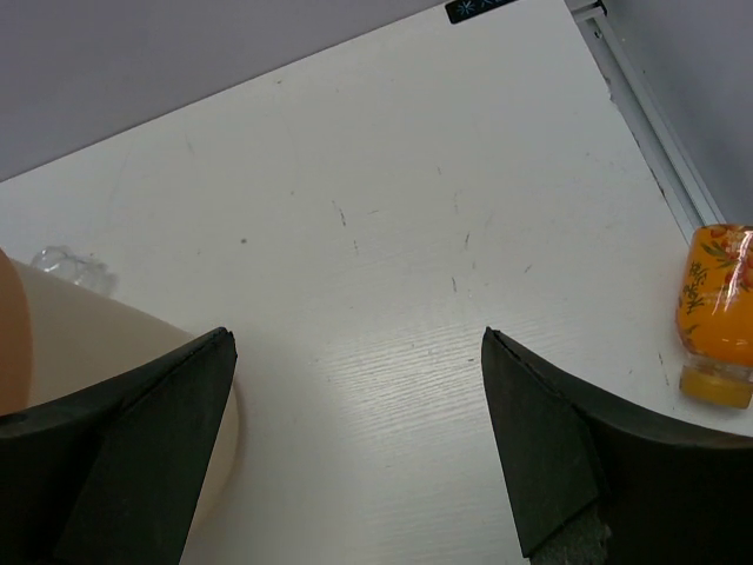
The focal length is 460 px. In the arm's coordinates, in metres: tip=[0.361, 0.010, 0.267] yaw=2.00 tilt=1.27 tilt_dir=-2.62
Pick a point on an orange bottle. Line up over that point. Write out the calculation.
Orange bottle: at (714, 306)
Going straight down, the gripper lands at: (460, 418)
Gap right in the picture ≈ 0.177 m
Gap up in the picture ≈ 0.060 m
Picture right, in the arm's axes = (cos(yaw), sin(yaw)) = (cos(2.00), sin(2.00)) = (-0.416, 0.909)
Picture up, in the arm's axes = (-sin(yaw), cos(yaw)) = (-0.909, -0.416)
Move = gap right × picture right + gap up × picture up = 0.177 × (-0.416, 0.909) + 0.060 × (-0.909, -0.416) = (-0.128, 0.136) m
Goal = tip + move = (0.361, 0.010) + (-0.128, 0.136) = (0.233, 0.146) m
Length of the move = √((-0.128)² + 0.136²) = 0.187 m
Lined up already (within 0.02 m)? 0.187 ≥ 0.02, so no
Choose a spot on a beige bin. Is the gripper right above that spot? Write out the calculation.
Beige bin: at (68, 338)
Going straight down, the gripper lands at: (460, 418)
Gap right in the picture ≈ -0.190 m
Gap up in the picture ≈ 0.027 m
Picture right, in the arm's axes = (cos(yaw), sin(yaw)) = (cos(2.00), sin(2.00)) = (-0.416, 0.909)
Picture up, in the arm's axes = (-sin(yaw), cos(yaw)) = (-0.909, -0.416)
Move = gap right × picture right + gap up × picture up = -0.190 × (-0.416, 0.909) + 0.027 × (-0.909, -0.416) = (0.054, -0.184) m
Goal = tip + move = (0.361, 0.010) + (0.054, -0.184) = (0.415, -0.174) m
Length of the move = √(0.054² + (-0.184)²) = 0.192 m
Lined up (within 0.02 m)? 0.192 ≥ 0.02, so no
